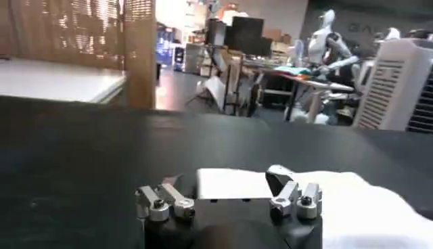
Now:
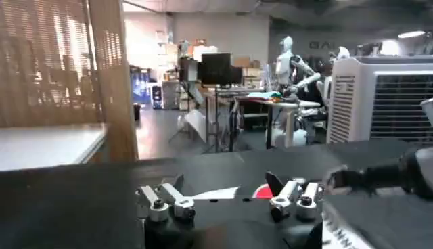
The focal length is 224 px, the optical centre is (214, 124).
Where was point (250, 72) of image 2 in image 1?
[279, 46]
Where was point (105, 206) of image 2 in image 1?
[117, 147]
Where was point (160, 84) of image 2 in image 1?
[184, 46]
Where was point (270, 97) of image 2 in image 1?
[299, 73]
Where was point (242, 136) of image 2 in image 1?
[260, 111]
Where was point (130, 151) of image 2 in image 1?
[148, 104]
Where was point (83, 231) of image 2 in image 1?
[90, 168]
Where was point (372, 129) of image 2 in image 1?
[410, 124]
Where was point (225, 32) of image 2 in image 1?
out of view
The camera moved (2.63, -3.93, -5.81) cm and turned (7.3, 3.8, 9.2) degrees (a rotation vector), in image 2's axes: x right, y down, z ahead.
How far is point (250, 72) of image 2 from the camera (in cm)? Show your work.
Same point in image 1: (279, 46)
Lens distortion: small
With the camera's turn undone = (279, 46) rotated by (-7.3, -3.8, -9.2) degrees = (251, 70)
Shift in y = 70 - 72 = -2 px, too small to triangulate
Estimated depth ≈ 669.5 cm
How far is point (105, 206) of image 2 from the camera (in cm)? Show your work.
Same point in image 1: (117, 147)
Lens distortion: small
With the camera's turn undone = (117, 147) rotated by (-7.3, -3.8, -9.2) degrees = (104, 195)
Shift in y = 195 - 206 = -11 px
Pixels from centre = 195 - 124 = 71 px
Depth = (focal length × move down - pixels from centre × move ahead) / shift = (224 × (-3.93) - 71 × (-5.81)) / (-11) = (-880.32 - (-412.51)) / (-11) = -467.81 / (-11) = 42.5 cm
